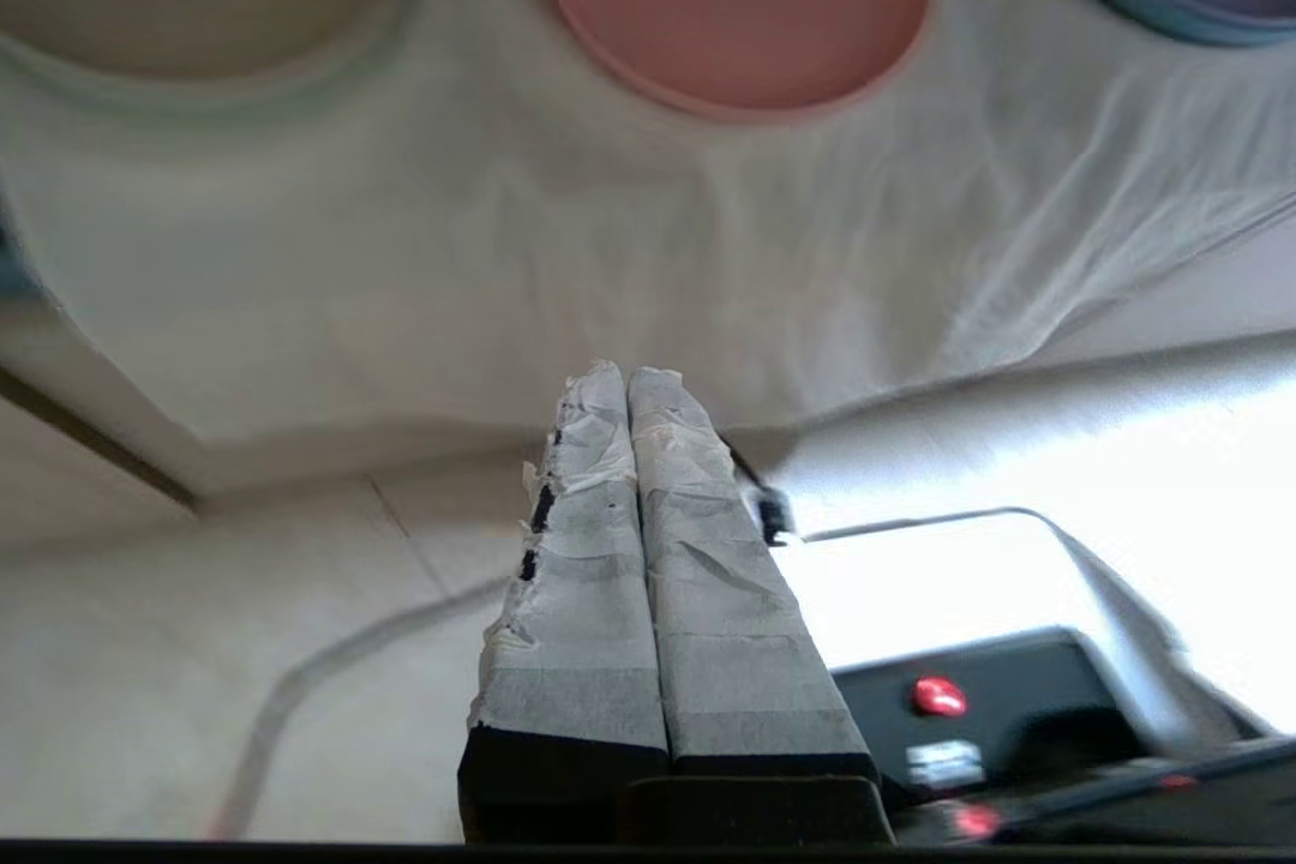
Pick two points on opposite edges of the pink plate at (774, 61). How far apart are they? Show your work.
Physical size: about 15.5 cm
Edges: (598, 61), (901, 61)
Size in pixels = 901 - 598 = 303 px
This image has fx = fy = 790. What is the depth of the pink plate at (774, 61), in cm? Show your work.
Distance = focal length * physical size / size in pixels = 790 * 15.5 / 303 = 40.4 cm
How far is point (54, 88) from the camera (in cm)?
31.2
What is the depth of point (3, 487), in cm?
54.0
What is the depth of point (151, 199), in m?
0.328
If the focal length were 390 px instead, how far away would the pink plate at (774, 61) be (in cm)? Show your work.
Distance = focal length * physical size / size in pixels = 390 * 15.5 / 303 = 20.0 cm
